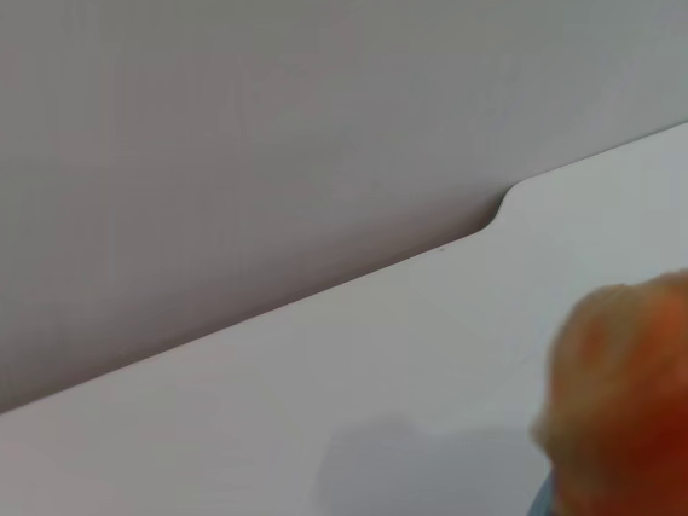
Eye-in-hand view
I want to know how far the spot at (x=536, y=96) is from the camera. Give it in inches.
=> 15.7 inches
depth of the spot at (x=521, y=57)
Give it in inches.
=> 14.5 inches
Camera distance of the spot at (x=119, y=483)? Give it in inches.
=> 10.9 inches
